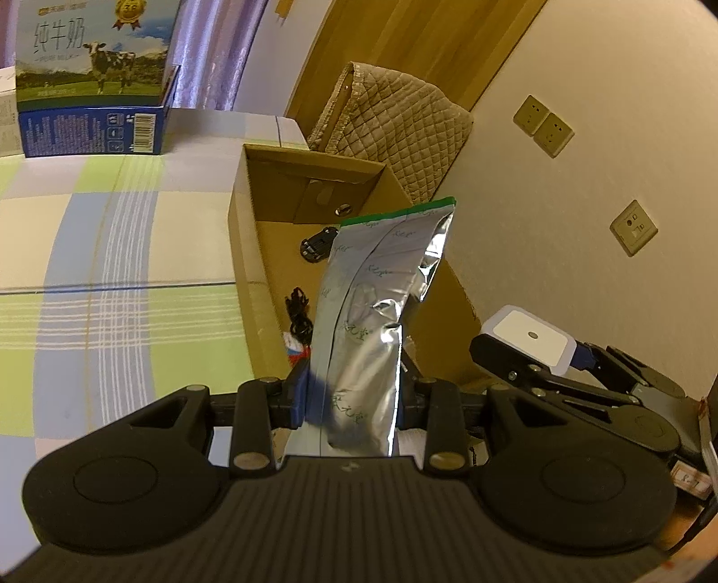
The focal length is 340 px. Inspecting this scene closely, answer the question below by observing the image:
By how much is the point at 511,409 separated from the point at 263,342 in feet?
0.802

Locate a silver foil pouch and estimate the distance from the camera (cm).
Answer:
(373,323), 12.6 cm

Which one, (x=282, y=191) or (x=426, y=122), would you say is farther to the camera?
(x=426, y=122)

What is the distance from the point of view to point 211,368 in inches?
13.14

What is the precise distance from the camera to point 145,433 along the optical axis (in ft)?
0.200

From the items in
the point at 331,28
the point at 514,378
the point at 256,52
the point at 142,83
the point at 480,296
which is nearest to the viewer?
the point at 514,378

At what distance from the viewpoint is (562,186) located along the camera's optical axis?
64.8cm

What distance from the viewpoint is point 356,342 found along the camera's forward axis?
4.88 inches

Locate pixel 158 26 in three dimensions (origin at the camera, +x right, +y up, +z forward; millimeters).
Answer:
(-269, 363, 304)

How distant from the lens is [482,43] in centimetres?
66.0

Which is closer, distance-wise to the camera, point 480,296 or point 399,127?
point 399,127

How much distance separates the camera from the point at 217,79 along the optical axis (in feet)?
4.004

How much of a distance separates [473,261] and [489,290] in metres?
0.098

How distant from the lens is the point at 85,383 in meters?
0.255

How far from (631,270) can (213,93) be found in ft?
5.459

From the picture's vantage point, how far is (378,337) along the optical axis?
12.2 centimetres

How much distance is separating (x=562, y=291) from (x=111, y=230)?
2.882 feet

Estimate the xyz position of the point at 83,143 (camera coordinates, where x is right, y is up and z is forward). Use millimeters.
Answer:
(-446, 237, 391)
